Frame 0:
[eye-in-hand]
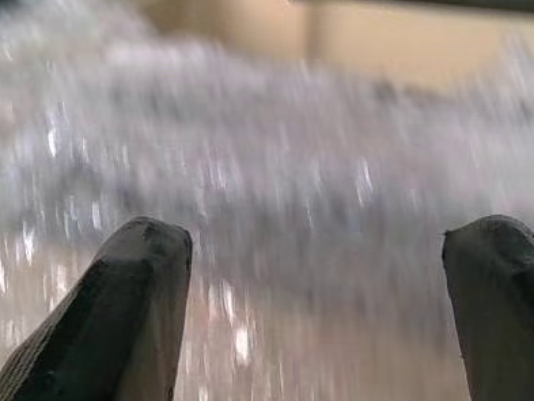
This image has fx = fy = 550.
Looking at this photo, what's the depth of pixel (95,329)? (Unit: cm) 6.4cm.
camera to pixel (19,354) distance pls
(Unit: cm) The depth is 7.0cm.
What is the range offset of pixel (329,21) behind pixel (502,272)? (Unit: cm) Close to 33.1cm.
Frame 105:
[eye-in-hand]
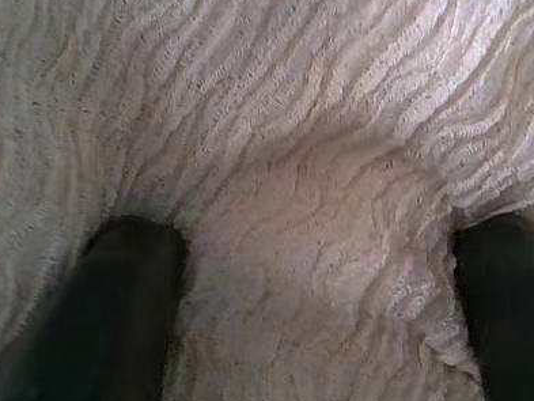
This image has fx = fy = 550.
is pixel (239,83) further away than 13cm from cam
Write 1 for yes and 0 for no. 0
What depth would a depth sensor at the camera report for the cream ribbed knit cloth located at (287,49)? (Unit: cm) 7.9cm, roughly.
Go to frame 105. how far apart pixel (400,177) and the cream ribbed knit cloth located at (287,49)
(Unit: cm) They're about 2.7cm apart.
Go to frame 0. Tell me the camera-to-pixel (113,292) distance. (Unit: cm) I'd say 7.0cm.
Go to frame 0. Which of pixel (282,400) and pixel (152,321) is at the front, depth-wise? Looks like pixel (152,321).
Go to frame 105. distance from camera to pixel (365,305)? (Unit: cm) I'd say 8.7cm.
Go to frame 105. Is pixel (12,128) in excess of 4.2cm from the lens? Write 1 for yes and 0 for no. 1
